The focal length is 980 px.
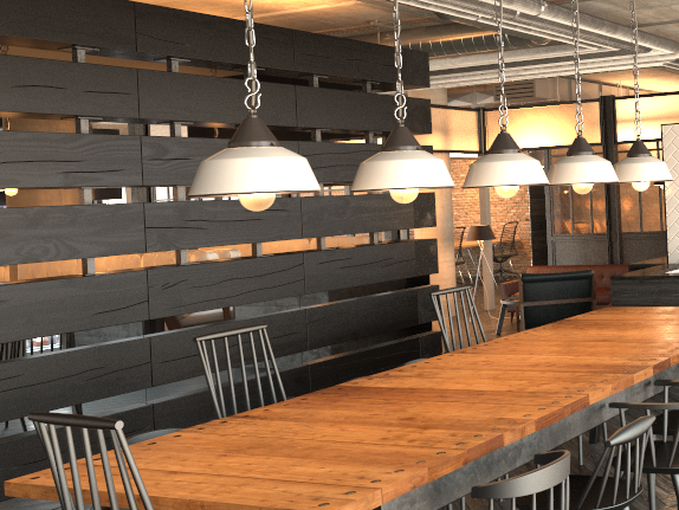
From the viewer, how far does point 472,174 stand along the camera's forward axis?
405 centimetres

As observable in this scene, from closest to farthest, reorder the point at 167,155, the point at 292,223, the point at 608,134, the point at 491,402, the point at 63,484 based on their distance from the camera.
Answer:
the point at 63,484, the point at 491,402, the point at 167,155, the point at 292,223, the point at 608,134

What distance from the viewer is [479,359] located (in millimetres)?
4533

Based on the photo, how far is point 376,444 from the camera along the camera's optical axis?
124 inches

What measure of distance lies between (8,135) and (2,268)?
5658 millimetres

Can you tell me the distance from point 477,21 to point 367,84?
49.2 inches

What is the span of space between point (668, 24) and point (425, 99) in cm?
255

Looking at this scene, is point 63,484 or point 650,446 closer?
point 63,484

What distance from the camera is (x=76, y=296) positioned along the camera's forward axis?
20.0 ft

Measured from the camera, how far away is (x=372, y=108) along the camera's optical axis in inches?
308

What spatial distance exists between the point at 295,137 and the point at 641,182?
4375 millimetres

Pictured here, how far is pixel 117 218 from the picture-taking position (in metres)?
6.26

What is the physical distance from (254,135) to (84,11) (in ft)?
11.1

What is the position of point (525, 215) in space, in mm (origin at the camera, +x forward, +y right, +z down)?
(18625, 3355, -698)

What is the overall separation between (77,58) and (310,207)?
5.94 feet

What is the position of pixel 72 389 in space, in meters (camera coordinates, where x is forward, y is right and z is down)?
(6.08, -1.31, 0.70)

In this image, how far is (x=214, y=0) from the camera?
8.08 meters

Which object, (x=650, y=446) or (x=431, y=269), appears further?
(x=431, y=269)

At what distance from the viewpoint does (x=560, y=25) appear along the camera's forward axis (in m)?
6.89

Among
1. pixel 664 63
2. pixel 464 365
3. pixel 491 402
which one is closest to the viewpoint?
pixel 491 402

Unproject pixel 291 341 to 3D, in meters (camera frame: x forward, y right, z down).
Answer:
(7.23, -0.28, 0.58)

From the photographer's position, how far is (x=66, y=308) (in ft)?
19.8

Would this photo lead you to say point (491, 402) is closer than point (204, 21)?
Yes
